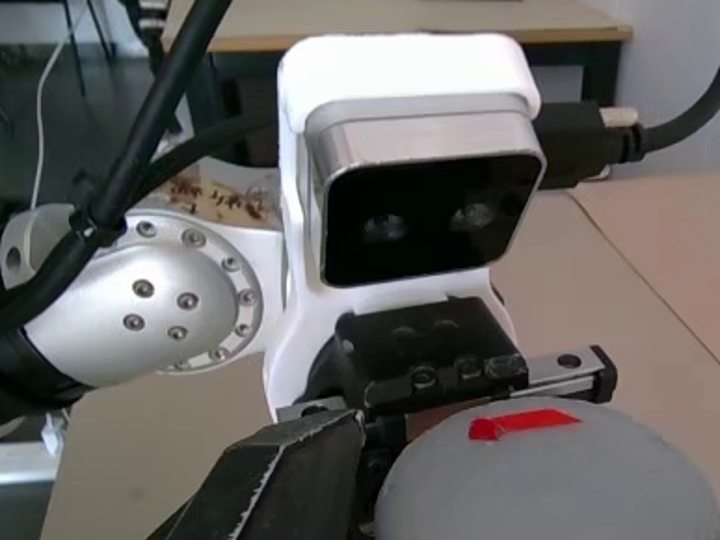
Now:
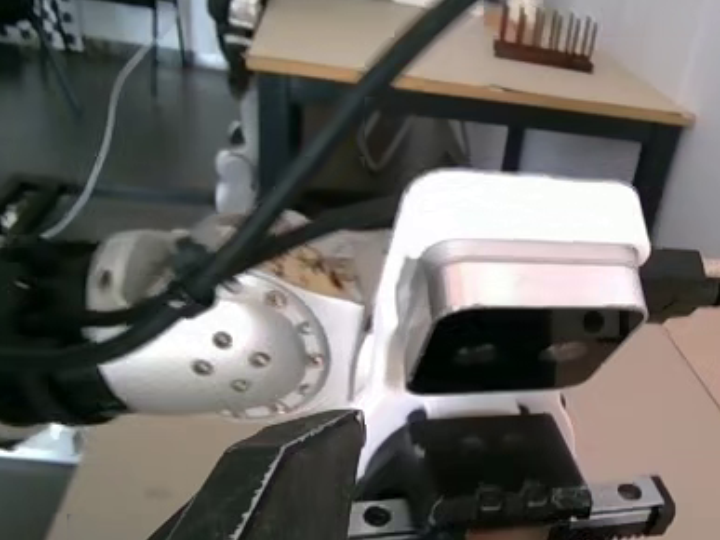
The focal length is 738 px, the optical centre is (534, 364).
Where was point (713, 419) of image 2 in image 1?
[679, 327]
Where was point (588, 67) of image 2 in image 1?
out of view
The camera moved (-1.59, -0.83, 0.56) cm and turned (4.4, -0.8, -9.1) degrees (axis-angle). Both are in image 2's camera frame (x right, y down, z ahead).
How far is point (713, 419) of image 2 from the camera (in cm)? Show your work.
Same point in image 1: (679, 327)
Lens distortion: small
Corrected for the turn = (679, 327) rotated by (-4.4, 0.8, 9.1) degrees = (689, 408)
Disparity in x = 689 − 713 = -24 px
Pixels from centre = 689 − 534 = 155 px
Depth = (focal length × move right − pixels from centre × move ahead) ÷ disparity = (738 × (-1.59) − 155 × 0.56) ÷ (-24) = (-1173.42 − 86.8) ÷ (-24) = -1260.22 ÷ (-24) = 52.5 cm
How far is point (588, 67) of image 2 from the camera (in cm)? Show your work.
Same point in image 1: out of view, so can't triangulate
Depth by eye ≈ 125.2 cm
